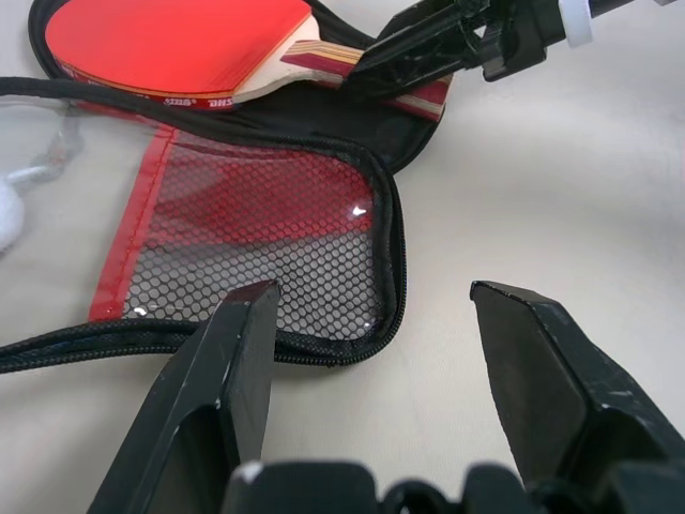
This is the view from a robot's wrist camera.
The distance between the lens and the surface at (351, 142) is 20.5cm.
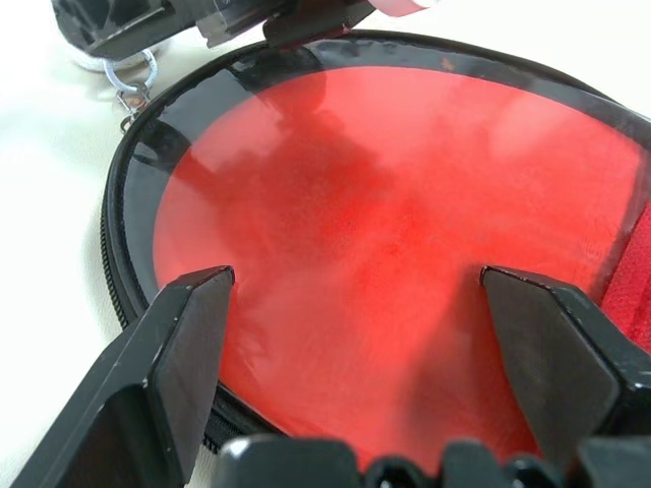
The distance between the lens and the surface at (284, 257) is 11.6cm.
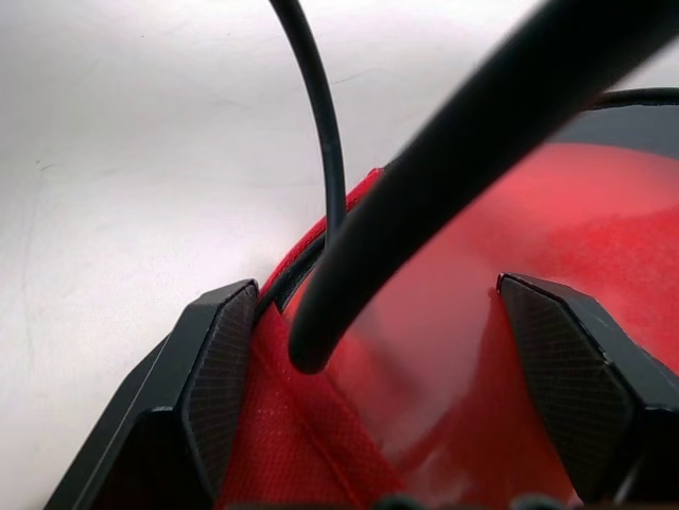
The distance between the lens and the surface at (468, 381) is 9.4cm.
